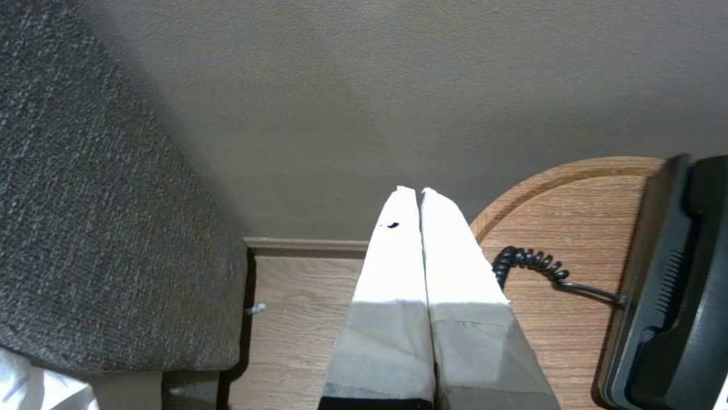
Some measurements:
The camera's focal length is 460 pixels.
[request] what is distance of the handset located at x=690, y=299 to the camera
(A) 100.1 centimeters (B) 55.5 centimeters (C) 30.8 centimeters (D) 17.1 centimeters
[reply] C
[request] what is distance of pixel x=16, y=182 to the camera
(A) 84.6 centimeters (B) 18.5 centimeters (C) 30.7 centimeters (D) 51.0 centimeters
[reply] C
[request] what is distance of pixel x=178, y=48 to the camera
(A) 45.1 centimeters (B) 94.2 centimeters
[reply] A
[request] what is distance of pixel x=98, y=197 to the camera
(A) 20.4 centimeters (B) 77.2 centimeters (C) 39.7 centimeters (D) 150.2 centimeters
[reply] C
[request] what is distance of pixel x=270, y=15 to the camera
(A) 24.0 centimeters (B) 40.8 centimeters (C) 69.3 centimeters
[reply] B
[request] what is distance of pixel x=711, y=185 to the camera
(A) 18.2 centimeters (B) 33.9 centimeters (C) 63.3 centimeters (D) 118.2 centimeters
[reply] B
